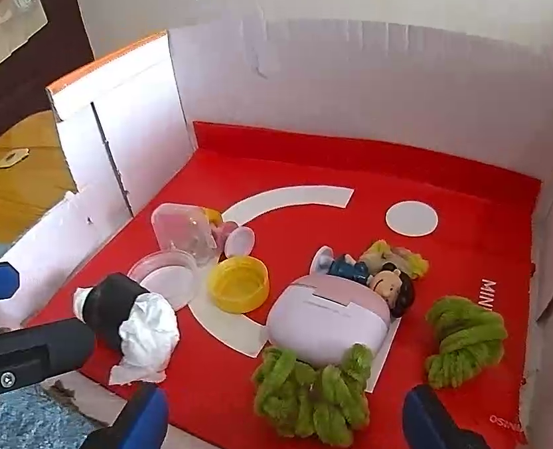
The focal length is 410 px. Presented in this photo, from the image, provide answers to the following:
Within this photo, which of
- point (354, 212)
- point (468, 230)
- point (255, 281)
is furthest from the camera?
point (354, 212)

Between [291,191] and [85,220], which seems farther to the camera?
[291,191]

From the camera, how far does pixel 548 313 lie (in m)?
0.168

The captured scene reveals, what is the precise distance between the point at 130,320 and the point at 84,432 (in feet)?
0.201

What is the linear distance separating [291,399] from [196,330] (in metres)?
0.076

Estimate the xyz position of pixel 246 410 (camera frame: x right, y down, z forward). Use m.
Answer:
(-0.013, 0.077, 0.160)

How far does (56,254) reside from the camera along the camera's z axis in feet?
0.752

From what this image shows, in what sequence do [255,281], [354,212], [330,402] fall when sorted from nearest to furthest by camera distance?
[330,402] → [255,281] → [354,212]

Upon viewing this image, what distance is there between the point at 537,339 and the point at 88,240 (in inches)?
10.64

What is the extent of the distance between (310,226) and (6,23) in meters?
1.473

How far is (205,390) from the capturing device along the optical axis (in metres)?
0.169

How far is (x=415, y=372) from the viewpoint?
0.535ft

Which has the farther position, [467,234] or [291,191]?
[291,191]

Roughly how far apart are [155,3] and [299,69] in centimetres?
141.4

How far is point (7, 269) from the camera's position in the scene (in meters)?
0.175

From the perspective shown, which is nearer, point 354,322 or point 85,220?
point 354,322

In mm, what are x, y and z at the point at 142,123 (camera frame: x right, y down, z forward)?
(-96, -76, 282)

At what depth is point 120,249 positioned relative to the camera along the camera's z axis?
255mm

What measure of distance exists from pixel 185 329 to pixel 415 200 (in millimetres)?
162

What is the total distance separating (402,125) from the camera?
24.6 centimetres

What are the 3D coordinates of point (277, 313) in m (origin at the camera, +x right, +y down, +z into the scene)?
(0.000, 0.038, 0.176)

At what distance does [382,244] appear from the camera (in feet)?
0.691

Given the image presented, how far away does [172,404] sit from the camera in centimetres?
16.5
